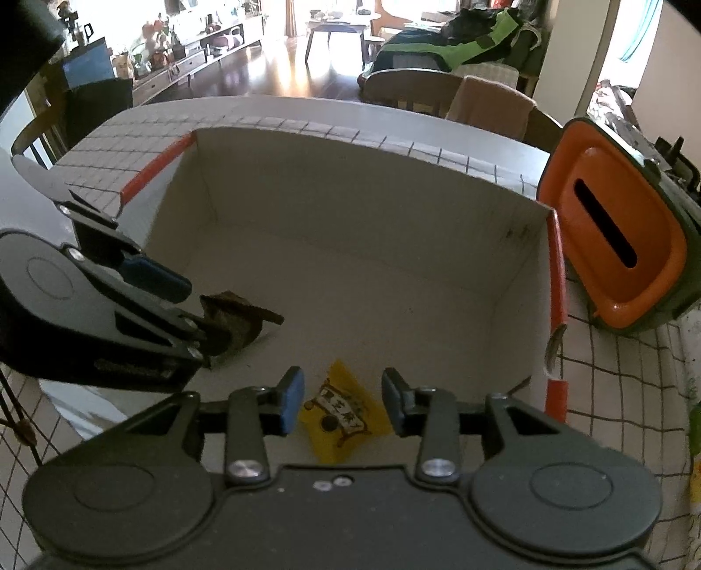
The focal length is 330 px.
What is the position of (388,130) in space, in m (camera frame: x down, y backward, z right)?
(-0.235, -0.418, 0.060)

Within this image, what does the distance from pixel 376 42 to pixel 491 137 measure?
357.8 cm

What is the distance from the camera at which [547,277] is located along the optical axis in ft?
0.51

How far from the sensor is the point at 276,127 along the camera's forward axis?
0.42 metres

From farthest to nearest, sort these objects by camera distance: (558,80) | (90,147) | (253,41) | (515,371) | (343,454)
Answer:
(253,41), (558,80), (90,147), (343,454), (515,371)

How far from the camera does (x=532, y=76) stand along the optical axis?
1.29m

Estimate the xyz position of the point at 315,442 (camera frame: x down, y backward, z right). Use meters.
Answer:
(0.087, -0.181, -0.018)

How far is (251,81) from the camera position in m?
2.49

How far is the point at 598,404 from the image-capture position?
20.5cm

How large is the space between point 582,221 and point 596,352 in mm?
122

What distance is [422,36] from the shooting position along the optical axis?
1292mm

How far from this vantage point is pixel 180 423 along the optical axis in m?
0.07

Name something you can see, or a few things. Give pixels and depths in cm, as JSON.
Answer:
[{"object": "orange bin", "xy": [614, 245], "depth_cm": 20.5}, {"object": "yellow packet", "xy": [339, 415], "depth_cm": 18.3}]

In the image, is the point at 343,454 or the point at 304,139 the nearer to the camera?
the point at 343,454

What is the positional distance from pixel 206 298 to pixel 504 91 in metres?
0.63

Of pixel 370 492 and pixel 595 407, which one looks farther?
pixel 595 407

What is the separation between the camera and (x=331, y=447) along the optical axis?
0.576 feet

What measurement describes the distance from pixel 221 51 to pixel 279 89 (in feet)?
4.08
